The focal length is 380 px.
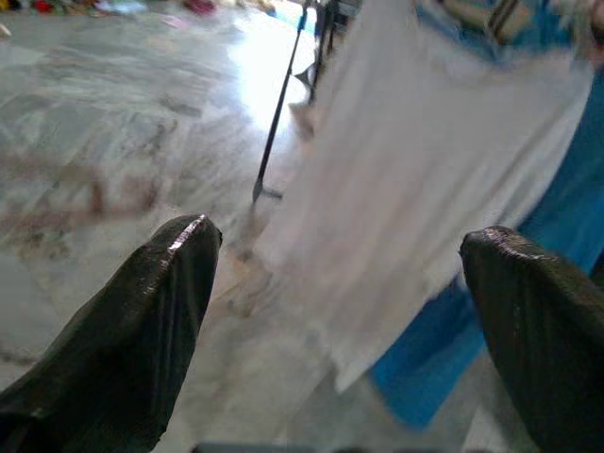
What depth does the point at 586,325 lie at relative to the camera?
0.061 metres

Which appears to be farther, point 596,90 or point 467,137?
point 467,137

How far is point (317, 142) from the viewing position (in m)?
0.663

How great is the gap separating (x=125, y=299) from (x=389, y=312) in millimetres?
622

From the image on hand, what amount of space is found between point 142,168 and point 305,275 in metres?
0.688

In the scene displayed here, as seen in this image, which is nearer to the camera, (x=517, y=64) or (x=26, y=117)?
(x=517, y=64)

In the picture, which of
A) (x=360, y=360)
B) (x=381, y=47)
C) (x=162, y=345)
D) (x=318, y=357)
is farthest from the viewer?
(x=318, y=357)

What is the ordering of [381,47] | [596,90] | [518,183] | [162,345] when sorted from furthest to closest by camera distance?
[381,47] → [518,183] → [596,90] → [162,345]

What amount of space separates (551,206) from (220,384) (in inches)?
26.45

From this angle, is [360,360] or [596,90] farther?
[360,360]

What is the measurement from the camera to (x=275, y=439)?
0.734 meters

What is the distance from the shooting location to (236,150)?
132.6 cm

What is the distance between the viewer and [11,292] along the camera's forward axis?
32.01 inches

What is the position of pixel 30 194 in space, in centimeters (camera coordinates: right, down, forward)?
(-71.0, -7.2, 98.8)

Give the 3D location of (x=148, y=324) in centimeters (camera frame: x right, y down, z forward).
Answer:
(-2.5, 1.7, 6.2)

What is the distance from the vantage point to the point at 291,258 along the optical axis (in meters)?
0.776

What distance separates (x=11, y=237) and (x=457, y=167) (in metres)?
0.982

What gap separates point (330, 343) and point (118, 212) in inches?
25.82

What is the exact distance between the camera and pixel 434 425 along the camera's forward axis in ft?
2.718

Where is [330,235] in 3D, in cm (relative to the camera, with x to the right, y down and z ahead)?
(5.2, 2.4, 69.0)

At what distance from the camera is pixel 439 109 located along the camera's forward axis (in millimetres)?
503

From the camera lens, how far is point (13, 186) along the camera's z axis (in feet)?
3.266

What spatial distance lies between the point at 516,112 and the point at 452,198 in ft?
0.421
